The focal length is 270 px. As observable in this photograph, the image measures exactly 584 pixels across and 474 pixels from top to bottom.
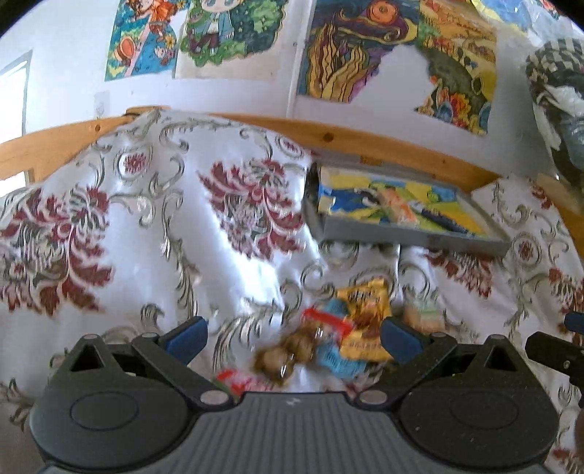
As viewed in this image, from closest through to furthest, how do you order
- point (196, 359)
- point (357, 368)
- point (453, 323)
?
point (196, 359) → point (357, 368) → point (453, 323)

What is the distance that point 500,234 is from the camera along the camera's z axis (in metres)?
0.401

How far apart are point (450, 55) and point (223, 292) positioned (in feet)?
2.463

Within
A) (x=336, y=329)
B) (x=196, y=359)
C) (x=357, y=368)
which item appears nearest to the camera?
(x=196, y=359)

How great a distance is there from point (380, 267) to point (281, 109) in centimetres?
44.3

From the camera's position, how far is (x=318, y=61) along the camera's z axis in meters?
0.511

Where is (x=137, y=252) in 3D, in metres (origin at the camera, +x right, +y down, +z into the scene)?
(-0.169, -0.001, 0.257)

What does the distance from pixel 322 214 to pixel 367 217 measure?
106mm

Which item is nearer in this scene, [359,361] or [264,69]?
[359,361]

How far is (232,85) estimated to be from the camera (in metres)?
0.542

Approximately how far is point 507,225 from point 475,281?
220 mm

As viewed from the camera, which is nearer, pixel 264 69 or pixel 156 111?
pixel 156 111

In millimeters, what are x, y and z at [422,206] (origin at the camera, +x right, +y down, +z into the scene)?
(247, -90, 477)

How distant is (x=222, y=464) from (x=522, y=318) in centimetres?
45.2

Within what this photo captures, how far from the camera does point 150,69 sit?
19.94 inches

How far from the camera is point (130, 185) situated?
11.71 inches

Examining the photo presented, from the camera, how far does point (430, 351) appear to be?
0.264 feet

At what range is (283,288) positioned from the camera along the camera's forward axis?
0.318 metres

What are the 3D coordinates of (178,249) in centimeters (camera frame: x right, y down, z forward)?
(-12.5, -0.4, 27.2)

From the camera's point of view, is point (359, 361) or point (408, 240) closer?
point (359, 361)

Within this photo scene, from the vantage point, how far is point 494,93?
0.497 meters

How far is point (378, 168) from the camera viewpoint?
56.2 centimetres

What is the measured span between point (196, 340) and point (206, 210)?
20.7 cm
